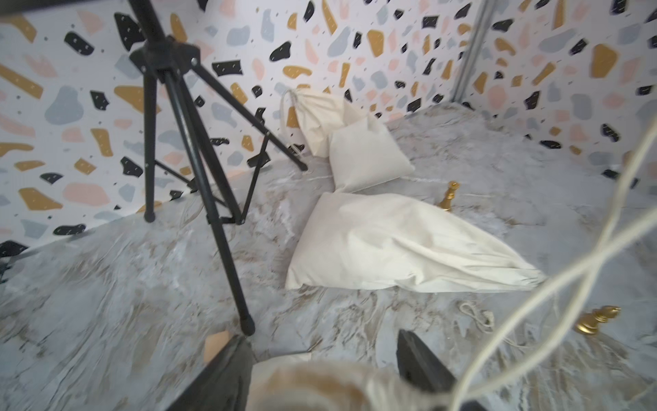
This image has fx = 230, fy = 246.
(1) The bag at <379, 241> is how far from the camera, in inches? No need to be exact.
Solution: 12 in
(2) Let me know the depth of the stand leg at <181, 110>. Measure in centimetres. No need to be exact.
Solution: 23 cm
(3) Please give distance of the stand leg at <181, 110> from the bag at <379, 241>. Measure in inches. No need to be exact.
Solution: 10 in
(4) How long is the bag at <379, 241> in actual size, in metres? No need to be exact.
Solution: 0.26 m
